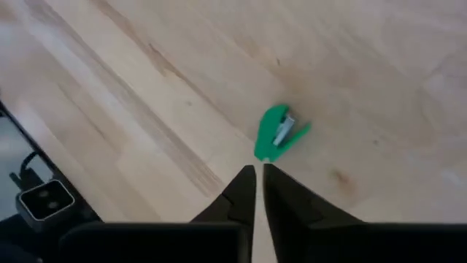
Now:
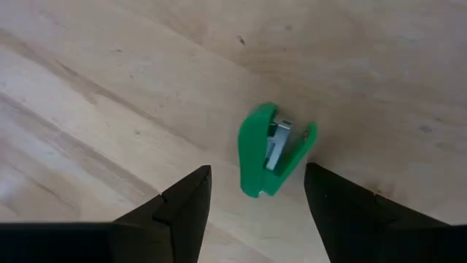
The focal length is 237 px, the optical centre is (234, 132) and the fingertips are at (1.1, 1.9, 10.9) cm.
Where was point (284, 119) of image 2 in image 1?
[292, 114]
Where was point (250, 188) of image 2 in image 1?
[259, 154]
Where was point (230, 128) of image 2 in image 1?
[255, 114]
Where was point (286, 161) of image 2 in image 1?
[285, 142]
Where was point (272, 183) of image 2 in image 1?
[274, 153]
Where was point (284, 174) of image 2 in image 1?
[282, 149]
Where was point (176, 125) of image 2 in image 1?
[219, 104]
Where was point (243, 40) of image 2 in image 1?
[279, 62]
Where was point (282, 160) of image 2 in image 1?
[284, 141]
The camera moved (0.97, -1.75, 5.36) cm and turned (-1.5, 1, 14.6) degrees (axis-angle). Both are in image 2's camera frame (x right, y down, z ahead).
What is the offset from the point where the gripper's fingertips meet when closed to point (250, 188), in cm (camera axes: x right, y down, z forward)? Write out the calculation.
Match in image 1: (259, 154)
Lens distortion: small
With the camera's turn undone = (259, 154) rotated by (1.5, -1, -14.6) degrees = (259, 141)
Shift in y = 141 - 188 = -47 px
Pixels from centre = 141 - 132 = 9 px
Depth = (focal length * move down - pixels from centre * move ahead) / shift = (237 * (-1.75) - 9 * 5.36) / (-47) = (-414.75 - 48.24) / (-47) = -462.99 / (-47) = 9.9 cm
Right of the camera = (x - centre x) * depth / focal length = (250 - 234) * 9.9 / 237 = 0.7 cm
Down from the camera = (y - centre y) * depth / focal length = (188 - 132) * 9.9 / 237 = 2.3 cm
Offset = (right, down, depth) - fingertips = (0.7, 2.3, 9.9) - (1.1, 1.9, 10.9) = (-0.4, 0.4, -1.0) cm
Between the fingers? yes
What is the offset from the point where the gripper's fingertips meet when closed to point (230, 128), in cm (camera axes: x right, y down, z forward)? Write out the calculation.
Match in image 1: (255, 114)
Lens distortion: small
With the camera's turn undone = (255, 114) rotated by (1.5, -1, -14.6) degrees = (245, 104)
Shift in y = 104 - 128 = -24 px
Pixels from centre = 104 - 132 = -28 px
Depth = (focal length * move down - pixels from centre * move ahead) / shift = (237 * (-1.75) - (-28) * 5.36) / (-24) = (-414.75 - (-150.08)) / (-24) = -264.67 / (-24) = 11.0 cm
Right of the camera = (x - centre x) * depth / focal length = (230 - 234) * 11.0 / 237 = -0.2 cm
Down from the camera = (y - centre y) * depth / focal length = (128 - 132) * 11.0 / 237 = -0.2 cm
Offset = (right, down, depth) - fingertips = (-0.2, -0.2, 11.0) - (1.1, 1.9, 10.9) = (-1.3, -2.1, 0.1) cm
Between the fingers? no
